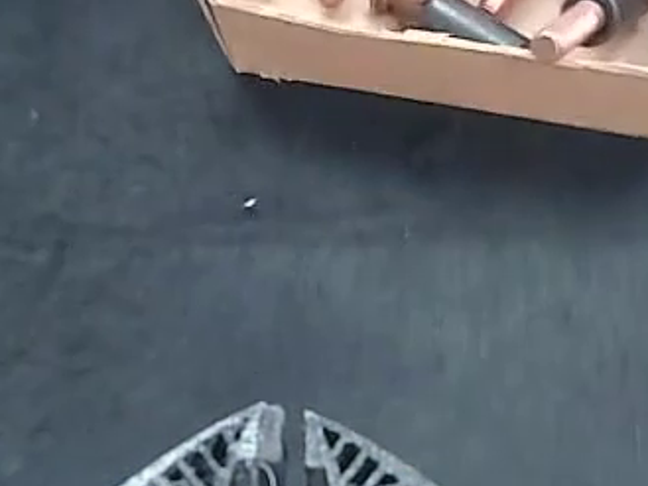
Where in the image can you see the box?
(481, 69)

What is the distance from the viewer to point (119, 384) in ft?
0.902

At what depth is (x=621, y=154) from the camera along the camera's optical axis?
28.1 centimetres

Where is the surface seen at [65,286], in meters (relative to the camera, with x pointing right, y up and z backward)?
(-0.084, -0.014, -0.291)

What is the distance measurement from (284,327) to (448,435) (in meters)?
0.060

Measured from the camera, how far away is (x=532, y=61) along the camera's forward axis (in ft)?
0.860

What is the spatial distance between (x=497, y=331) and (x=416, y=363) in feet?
0.085

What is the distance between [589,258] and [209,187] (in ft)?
0.408

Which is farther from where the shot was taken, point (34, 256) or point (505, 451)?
point (34, 256)

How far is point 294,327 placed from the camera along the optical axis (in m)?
0.274

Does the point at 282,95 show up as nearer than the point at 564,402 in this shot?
No

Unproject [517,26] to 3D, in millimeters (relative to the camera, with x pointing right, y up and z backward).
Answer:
(65, 72, -303)

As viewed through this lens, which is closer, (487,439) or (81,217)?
(487,439)

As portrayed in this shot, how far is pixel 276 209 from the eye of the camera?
29.1cm

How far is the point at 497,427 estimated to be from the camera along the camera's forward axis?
25.3 cm

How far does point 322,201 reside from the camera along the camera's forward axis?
290mm

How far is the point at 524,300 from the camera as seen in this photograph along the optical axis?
267mm

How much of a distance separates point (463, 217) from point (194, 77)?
0.108 metres
